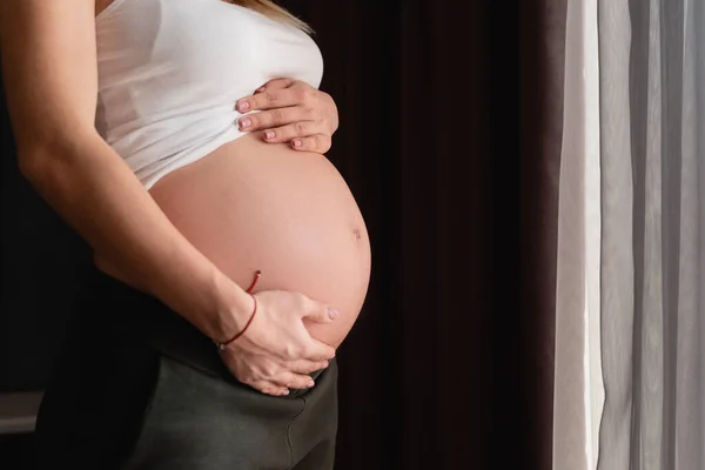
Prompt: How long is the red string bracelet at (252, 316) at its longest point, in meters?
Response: It's about 0.080 meters long.

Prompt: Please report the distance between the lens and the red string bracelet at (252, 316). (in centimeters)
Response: Looks like 117.5 centimeters.

